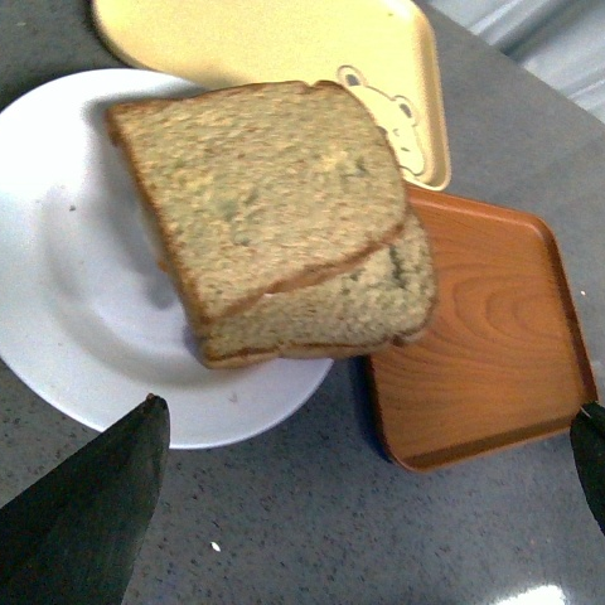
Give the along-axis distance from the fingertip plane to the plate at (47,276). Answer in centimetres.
That'd be 12.1 cm.
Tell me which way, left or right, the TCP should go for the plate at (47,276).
I'd say left.
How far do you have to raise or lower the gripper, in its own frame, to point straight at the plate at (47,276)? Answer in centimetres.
Move 2.8 cm down.
